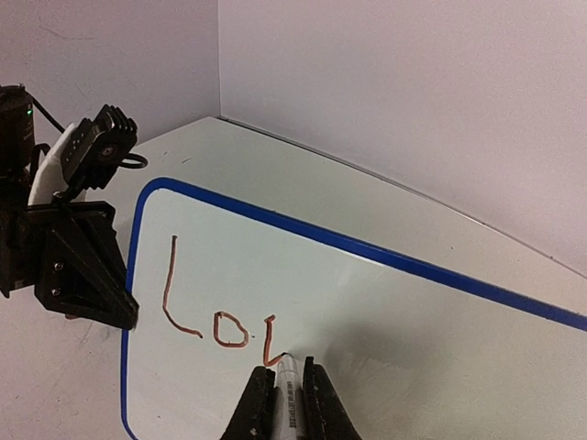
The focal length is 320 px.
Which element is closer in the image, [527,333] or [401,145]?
[527,333]

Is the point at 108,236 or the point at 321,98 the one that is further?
the point at 321,98

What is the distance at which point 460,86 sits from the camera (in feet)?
1.404

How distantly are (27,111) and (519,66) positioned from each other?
1.959 ft

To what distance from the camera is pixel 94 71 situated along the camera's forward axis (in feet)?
1.627

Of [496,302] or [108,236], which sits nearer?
[496,302]

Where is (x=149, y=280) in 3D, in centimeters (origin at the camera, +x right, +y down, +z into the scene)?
(-7.6, 3.3, 16.2)

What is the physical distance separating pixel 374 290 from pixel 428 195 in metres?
0.510

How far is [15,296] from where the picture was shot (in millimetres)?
304

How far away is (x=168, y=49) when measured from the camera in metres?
0.607

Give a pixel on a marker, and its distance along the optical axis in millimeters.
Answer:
[291, 403], 75 millimeters

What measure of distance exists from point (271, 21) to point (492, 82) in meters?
0.456

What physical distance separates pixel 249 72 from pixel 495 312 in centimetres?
73.4

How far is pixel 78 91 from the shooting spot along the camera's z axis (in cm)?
48.8

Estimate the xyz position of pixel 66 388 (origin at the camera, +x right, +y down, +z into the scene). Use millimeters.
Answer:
(-220, 168, 232)

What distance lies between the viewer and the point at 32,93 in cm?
41.0

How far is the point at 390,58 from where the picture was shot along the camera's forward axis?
0.481m

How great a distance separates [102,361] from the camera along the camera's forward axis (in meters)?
0.264
